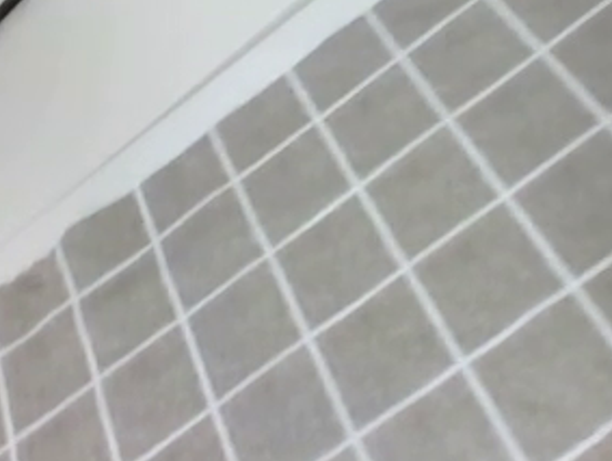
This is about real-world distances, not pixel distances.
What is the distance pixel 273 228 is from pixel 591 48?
4.88 inches

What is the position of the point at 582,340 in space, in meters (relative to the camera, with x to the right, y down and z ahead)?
(0.075, 0.030, 0.352)

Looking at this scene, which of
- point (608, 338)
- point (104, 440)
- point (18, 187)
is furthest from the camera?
point (18, 187)

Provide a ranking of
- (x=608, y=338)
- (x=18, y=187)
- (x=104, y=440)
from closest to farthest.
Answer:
1. (x=608, y=338)
2. (x=104, y=440)
3. (x=18, y=187)

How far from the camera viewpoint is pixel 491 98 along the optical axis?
43.5 centimetres

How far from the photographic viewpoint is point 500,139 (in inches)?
16.51

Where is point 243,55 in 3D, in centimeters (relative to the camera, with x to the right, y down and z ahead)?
(-2.6, -7.3, 54.7)

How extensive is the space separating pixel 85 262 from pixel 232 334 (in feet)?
0.33

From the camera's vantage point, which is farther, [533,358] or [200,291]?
[200,291]

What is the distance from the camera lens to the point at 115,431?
1.444 ft

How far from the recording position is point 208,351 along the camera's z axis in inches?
17.25

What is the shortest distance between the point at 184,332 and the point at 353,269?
0.07m

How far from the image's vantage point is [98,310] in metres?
0.49

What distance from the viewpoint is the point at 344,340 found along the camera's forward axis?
0.40m

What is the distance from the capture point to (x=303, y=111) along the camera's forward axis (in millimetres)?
491

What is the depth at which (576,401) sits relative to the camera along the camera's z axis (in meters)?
0.34

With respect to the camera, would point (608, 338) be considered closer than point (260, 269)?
Yes

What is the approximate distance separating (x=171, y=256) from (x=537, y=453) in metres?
0.19

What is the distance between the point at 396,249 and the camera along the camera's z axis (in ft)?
1.36

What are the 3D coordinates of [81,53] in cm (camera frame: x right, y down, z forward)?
(-10.6, -8.4, 62.3)

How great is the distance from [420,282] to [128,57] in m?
0.24

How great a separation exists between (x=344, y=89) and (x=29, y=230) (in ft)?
0.51
